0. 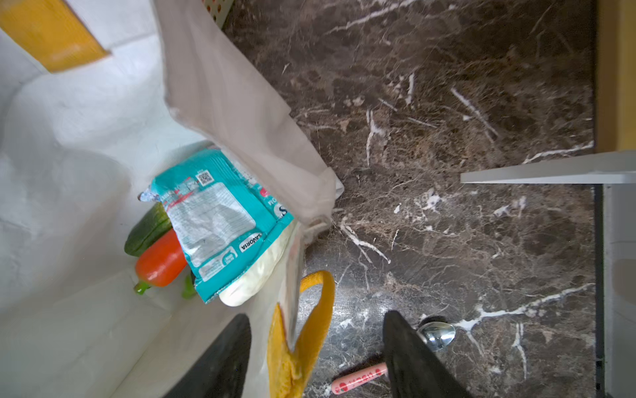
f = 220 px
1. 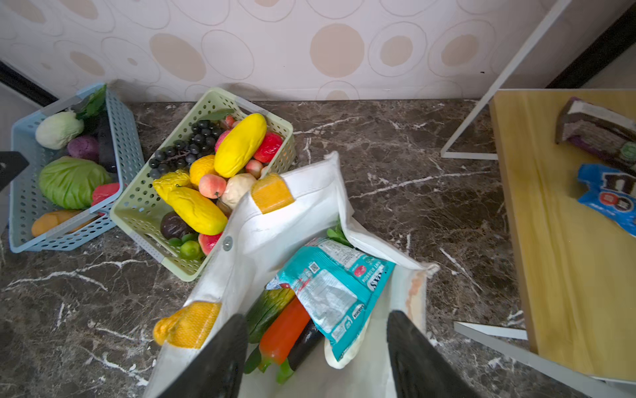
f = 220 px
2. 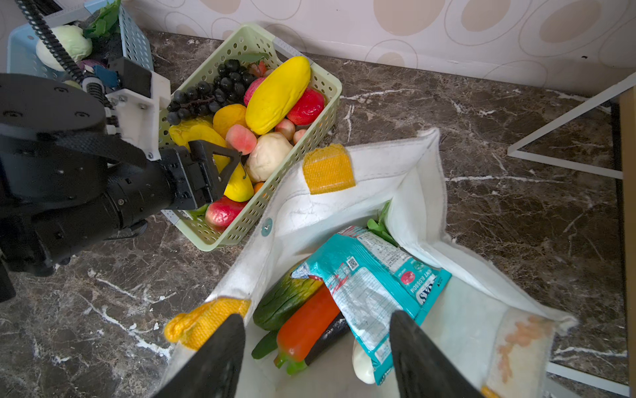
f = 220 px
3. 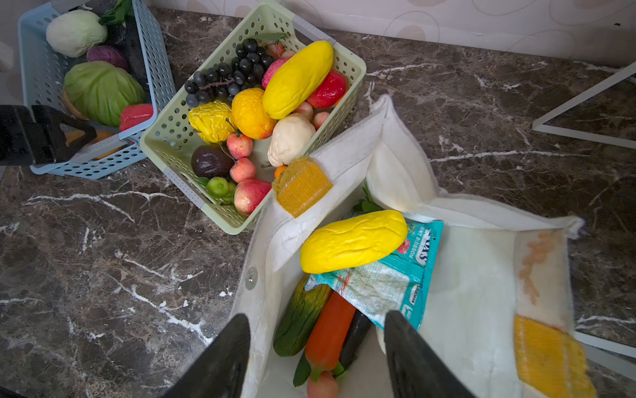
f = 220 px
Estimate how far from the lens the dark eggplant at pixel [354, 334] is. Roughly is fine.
approximately 30 centimetres

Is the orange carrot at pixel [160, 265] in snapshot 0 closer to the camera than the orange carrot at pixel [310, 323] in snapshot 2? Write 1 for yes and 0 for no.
1

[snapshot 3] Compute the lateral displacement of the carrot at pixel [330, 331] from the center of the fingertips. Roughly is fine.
2 centimetres to the right

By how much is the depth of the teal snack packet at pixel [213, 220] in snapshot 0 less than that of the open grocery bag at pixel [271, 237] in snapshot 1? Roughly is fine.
8 centimetres

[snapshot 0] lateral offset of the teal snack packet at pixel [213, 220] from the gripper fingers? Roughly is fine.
9 centimetres to the left

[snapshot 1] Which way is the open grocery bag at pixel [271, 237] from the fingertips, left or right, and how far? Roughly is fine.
5 centimetres to the left

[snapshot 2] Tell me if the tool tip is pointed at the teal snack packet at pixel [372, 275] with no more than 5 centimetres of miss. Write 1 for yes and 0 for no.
0

